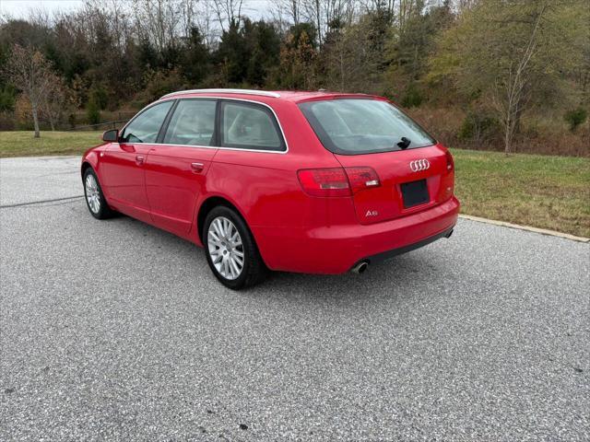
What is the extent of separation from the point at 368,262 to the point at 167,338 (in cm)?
145

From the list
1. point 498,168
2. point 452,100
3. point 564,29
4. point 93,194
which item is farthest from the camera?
point 452,100

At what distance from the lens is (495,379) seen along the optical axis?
8.02 ft

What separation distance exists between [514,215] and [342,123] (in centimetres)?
350

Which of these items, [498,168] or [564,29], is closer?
[498,168]

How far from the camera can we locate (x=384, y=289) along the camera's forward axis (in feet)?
11.9

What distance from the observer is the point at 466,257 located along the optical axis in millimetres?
4324

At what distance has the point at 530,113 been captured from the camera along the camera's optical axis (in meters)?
22.7

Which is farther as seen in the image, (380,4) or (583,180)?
(380,4)

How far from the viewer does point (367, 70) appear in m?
27.2

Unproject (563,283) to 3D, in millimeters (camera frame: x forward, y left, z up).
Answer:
(3713, -2274, -527)

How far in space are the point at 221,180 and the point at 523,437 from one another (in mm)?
2530

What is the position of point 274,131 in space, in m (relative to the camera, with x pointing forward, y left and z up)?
(3.27, 0.15, 0.67)

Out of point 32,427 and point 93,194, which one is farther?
point 93,194

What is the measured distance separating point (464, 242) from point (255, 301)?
100 inches

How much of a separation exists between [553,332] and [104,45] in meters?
56.5

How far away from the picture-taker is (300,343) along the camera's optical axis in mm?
2842

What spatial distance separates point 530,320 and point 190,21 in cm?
5582

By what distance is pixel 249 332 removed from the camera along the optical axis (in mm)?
2975

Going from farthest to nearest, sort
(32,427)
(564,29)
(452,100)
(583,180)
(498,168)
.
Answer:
(452,100) → (564,29) → (498,168) → (583,180) → (32,427)

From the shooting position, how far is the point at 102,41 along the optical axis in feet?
164

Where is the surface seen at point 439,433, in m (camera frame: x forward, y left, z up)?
(2.06, -0.68, -1.00)

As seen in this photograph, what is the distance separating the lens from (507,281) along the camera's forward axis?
3752mm
